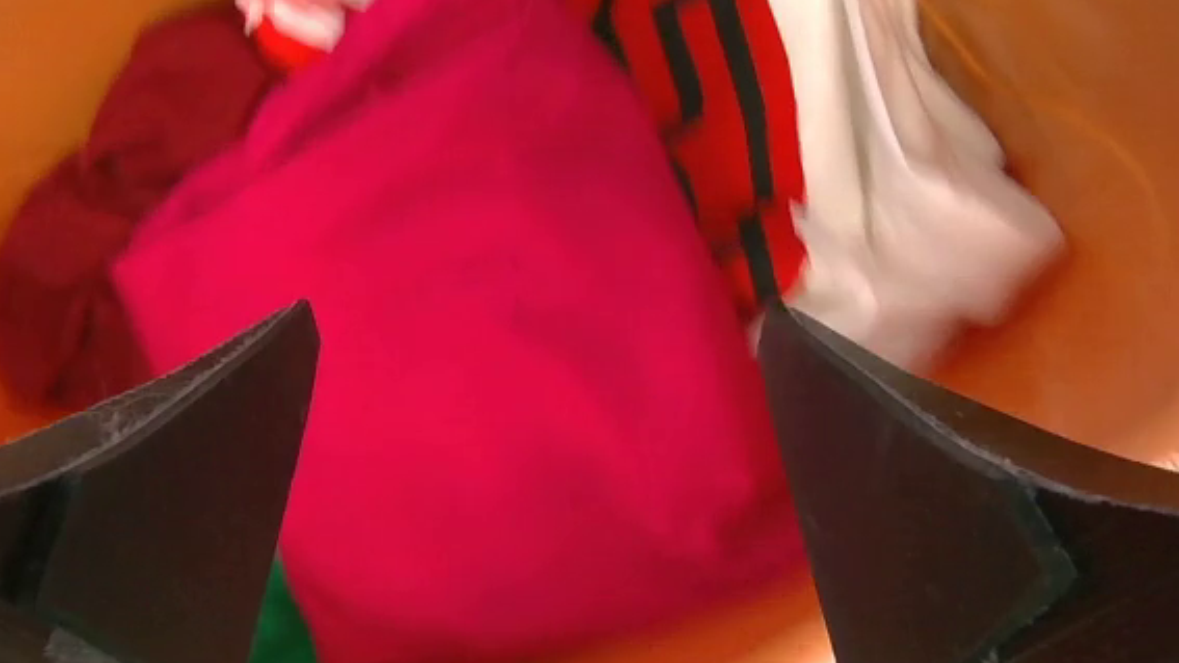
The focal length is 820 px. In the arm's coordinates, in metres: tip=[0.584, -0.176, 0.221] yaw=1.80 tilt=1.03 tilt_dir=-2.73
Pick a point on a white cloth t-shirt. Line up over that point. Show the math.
White cloth t-shirt: pixel (861, 129)
Going straight down, the gripper lands at: (615, 326)
Error right in the picture ≈ 0.068 m
Error up in the picture ≈ 0.056 m
Picture right, in the arm's axes = (cos(yaw), sin(yaw)) = (cos(1.80), sin(1.80)) = (-0.227, 0.974)
Picture up, in the arm's axes = (-sin(yaw), cos(yaw)) = (-0.974, -0.227)
Move = error right × picture right + error up × picture up = 0.068 × (-0.227, 0.974) + 0.056 × (-0.974, -0.227) = (-0.070, 0.054) m
New position = tip + move = (0.584, -0.176) + (-0.070, 0.054) = (0.514, -0.122) m
Length of the move = √((-0.070)² + 0.054²) = 0.088 m
Lined up already (within 0.02 m)? 0.088 ≥ 0.02, so no
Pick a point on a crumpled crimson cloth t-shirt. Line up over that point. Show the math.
Crumpled crimson cloth t-shirt: pixel (466, 171)
Going straight down, the gripper lands at: (615, 326)
Error right in the picture ≈ -0.040 m
Error up in the picture ≈ 0.043 m
Picture right, in the arm's axes = (cos(yaw), sin(yaw)) = (cos(1.80), sin(1.80)) = (-0.227, 0.974)
Picture up, in the arm's axes = (-sin(yaw), cos(yaw)) = (-0.974, -0.227)
Move = error right × picture right + error up × picture up = -0.040 × (-0.227, 0.974) + 0.043 × (-0.974, -0.227) = (-0.033, -0.049) m
New position = tip + move = (0.584, -0.176) + (-0.033, -0.049) = (0.551, -0.225) m
Length of the move = √((-0.033)² + (-0.049)²) = 0.059 m
Lined up already (within 0.02 m)? 0.059 ≥ 0.02, so no
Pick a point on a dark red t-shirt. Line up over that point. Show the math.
Dark red t-shirt: pixel (113, 192)
Going straight down, the gripper lands at: (615, 326)
Error right in the picture ≈ -0.193 m
Error up in the picture ≈ 0.050 m
Picture right, in the arm's axes = (cos(yaw), sin(yaw)) = (cos(1.80), sin(1.80)) = (-0.227, 0.974)
Picture up, in the arm's axes = (-sin(yaw), cos(yaw)) = (-0.974, -0.227)
Move = error right × picture right + error up × picture up = -0.193 × (-0.227, 0.974) + 0.050 × (-0.974, -0.227) = (-0.005, -0.199) m
New position = tip + move = (0.584, -0.176) + (-0.005, -0.199) = (0.579, -0.375) m
Length of the move = √((-0.005)² + (-0.199)²) = 0.199 m
Lined up already (within 0.02 m)? 0.199 ≥ 0.02, so no
